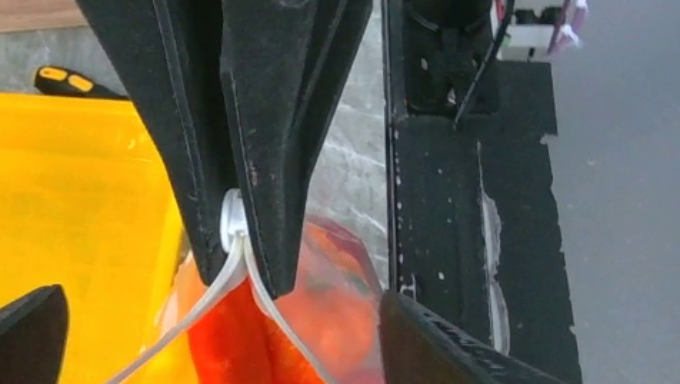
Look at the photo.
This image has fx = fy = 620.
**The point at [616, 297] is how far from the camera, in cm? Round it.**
I'd estimate 45 centimetres.

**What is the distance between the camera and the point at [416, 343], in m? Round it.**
Close to 0.12 metres.

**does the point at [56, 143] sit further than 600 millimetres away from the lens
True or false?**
false

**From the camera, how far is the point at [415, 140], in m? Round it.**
Depth: 0.49 metres.

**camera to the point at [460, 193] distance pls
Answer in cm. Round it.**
47 centimetres, roughly.

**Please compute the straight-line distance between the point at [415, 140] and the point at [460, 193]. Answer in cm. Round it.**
My estimate is 5 centimetres.

